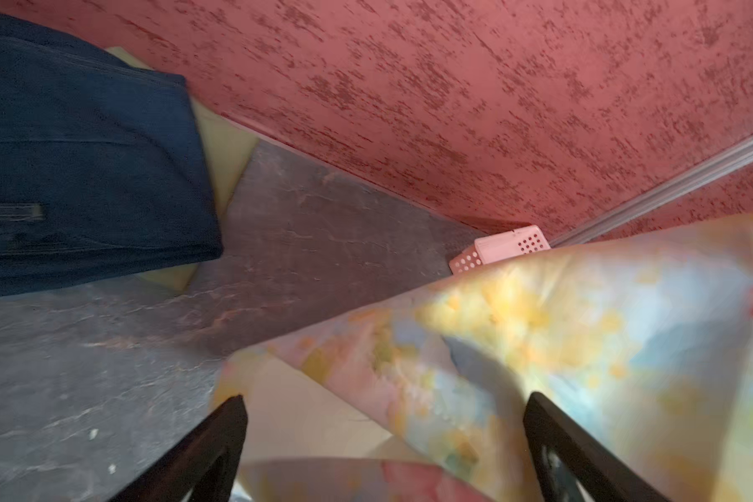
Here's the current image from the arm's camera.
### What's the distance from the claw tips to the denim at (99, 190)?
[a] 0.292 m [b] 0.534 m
a

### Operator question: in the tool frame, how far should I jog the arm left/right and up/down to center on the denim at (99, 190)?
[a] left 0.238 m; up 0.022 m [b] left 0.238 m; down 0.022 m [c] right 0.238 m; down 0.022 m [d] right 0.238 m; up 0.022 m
a

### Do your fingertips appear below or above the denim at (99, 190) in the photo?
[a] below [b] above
a

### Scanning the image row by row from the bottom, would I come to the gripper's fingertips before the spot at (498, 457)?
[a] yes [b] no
b

